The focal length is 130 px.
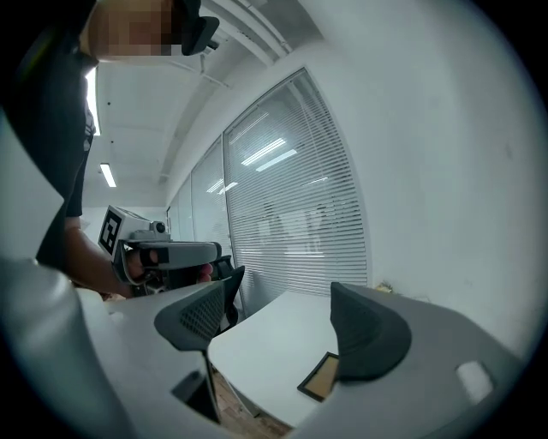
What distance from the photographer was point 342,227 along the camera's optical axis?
0.636 m

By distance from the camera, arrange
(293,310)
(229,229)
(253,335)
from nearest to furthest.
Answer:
1. (253,335)
2. (293,310)
3. (229,229)

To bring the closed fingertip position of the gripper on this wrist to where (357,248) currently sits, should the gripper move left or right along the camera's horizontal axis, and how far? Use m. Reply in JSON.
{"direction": "right", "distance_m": 0.435}

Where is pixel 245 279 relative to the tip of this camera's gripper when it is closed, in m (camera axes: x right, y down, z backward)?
(-0.261, 0.527, -1.032)

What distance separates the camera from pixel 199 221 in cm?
180.2

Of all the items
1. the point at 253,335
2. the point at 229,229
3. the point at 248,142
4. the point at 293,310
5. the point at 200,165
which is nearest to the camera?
the point at 253,335

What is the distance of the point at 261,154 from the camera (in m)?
1.003

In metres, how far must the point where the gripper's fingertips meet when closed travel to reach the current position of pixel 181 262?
0.107

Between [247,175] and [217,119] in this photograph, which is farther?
[217,119]

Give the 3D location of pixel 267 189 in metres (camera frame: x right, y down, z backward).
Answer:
(-0.047, -0.216, -0.962)

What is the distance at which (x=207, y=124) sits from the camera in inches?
67.39

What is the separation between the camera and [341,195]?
0.644 m

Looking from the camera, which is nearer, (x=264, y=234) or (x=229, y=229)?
(x=264, y=234)

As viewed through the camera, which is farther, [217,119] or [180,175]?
[180,175]

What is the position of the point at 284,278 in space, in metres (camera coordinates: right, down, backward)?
(0.077, 0.426, -0.858)

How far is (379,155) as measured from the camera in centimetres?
50.0

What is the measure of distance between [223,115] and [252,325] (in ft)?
7.067

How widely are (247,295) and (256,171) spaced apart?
3.750ft

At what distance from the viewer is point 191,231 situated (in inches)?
82.34

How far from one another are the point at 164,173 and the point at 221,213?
394.7 cm

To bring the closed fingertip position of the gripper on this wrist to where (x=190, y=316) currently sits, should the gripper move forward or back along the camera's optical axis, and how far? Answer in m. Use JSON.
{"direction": "back", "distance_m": 0.059}

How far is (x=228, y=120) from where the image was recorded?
4.345ft

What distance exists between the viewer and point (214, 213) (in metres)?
1.488

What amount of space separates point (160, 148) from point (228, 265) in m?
3.667

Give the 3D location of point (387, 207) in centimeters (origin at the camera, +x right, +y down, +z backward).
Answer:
(53.2, -4.5, -49.0)

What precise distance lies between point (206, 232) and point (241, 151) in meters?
1.152

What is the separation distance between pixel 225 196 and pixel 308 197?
0.897 metres
